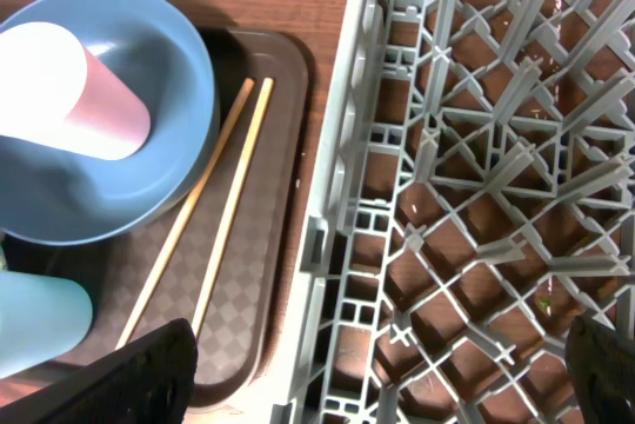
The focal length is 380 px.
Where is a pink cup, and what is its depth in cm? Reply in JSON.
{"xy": [72, 110], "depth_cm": 23.2}
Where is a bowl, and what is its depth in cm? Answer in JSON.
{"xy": [77, 198], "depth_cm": 31.0}
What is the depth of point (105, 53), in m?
0.327
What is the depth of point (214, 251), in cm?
29.9
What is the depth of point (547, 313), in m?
0.280
